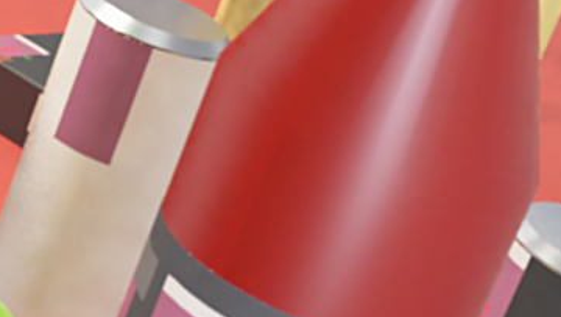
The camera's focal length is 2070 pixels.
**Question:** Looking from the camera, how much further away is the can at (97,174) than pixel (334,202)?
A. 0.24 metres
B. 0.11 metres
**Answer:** A.

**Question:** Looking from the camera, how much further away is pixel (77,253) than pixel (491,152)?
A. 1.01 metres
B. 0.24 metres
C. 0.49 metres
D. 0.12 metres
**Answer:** B.

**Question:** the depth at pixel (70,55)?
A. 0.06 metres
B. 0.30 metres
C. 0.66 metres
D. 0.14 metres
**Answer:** C.

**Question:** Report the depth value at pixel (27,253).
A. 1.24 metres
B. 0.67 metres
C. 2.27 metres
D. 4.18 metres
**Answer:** B.

